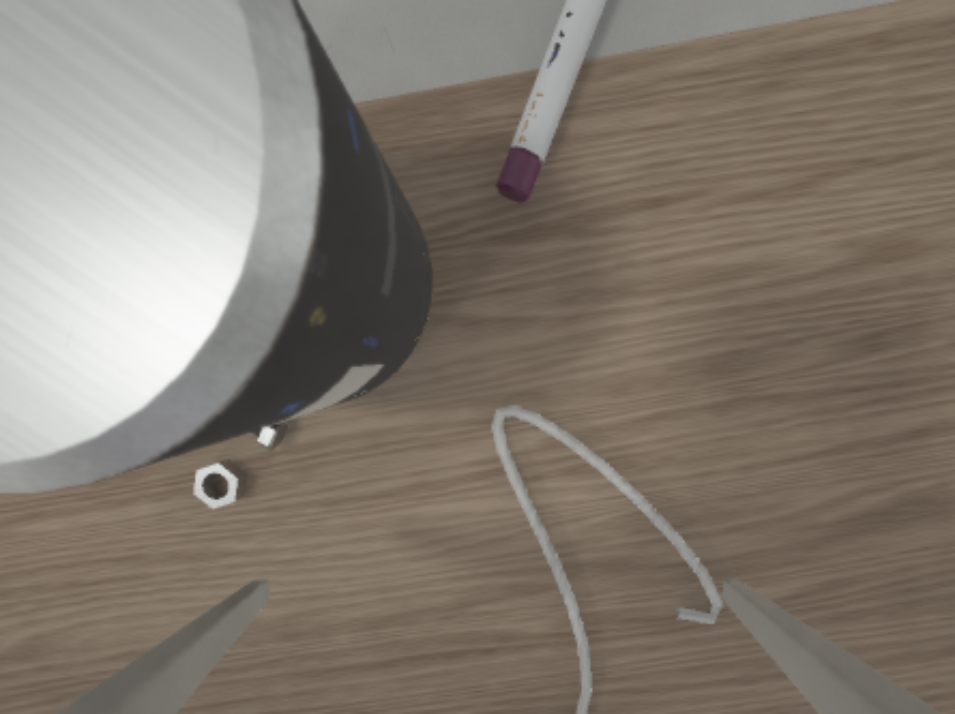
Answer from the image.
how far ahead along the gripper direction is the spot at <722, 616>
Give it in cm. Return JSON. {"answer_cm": 4.8}
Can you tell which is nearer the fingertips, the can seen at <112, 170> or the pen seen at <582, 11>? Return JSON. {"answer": "can"}
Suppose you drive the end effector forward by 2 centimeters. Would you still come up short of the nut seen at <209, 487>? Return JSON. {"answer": true}
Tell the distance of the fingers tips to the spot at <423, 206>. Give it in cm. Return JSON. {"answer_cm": 11.0}
